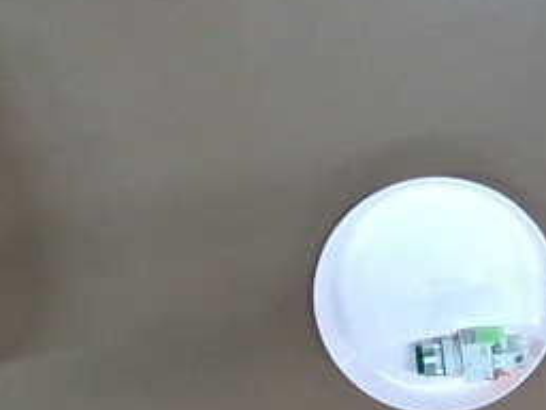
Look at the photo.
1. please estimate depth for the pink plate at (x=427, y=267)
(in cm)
The z-distance from the camera to the pink plate at (x=427, y=267) is 61.7 centimeters.
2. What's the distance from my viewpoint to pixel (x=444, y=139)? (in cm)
The distance between the lens and pixel (x=444, y=139) is 60.2 centimeters.
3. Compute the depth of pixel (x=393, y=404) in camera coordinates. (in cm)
Looking through the camera, pixel (x=393, y=404) is about 63.0 centimeters away.
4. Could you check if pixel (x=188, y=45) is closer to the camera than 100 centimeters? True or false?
True.
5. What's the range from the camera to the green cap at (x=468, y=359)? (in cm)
The green cap at (x=468, y=359) has a depth from the camera of 61.0 centimeters.
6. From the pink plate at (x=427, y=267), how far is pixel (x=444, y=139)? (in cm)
Straight-line distance, the pink plate at (x=427, y=267) to pixel (x=444, y=139): 9.8 centimeters.
